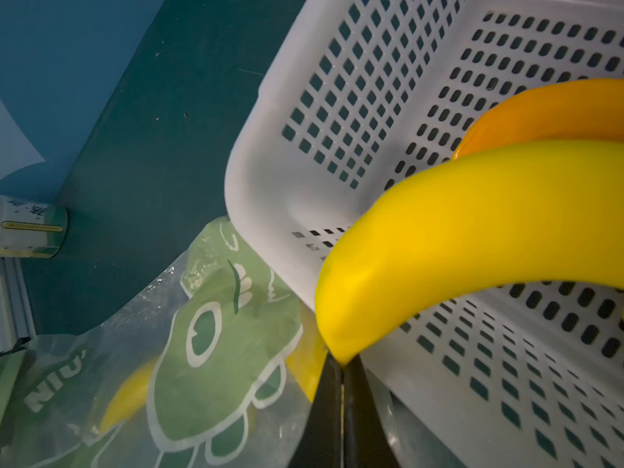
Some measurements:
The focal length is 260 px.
**What is the distance between the camera and the orange-yellow banana at (590, 113)? Report lengths in cm. Use a full sentence.**
The scene depth at the orange-yellow banana at (590, 113) is 11.8 cm.

**How far into the scene is the spot at (121, 177), counting from the camera? Report lengths in cm. Tell me briefly.**
The scene depth at the spot at (121, 177) is 41.8 cm.

**How far into the scene is the spot at (184, 45), counting from the camera? Report lengths in cm. Use a full sentence.**
By my estimate, the spot at (184, 45) is 40.3 cm from the camera.

**Which one is less deep in the scene, the white basket at (327, 121) or the spot at (116, 273)? Use a full sentence.**
Of the white basket at (327, 121) and the spot at (116, 273), the camera is closer to the white basket at (327, 121).

**Give me the depth of the spot at (594, 46). Report lengths in cm. Tell me briefly.**
The spot at (594, 46) is at a depth of 14.7 cm.

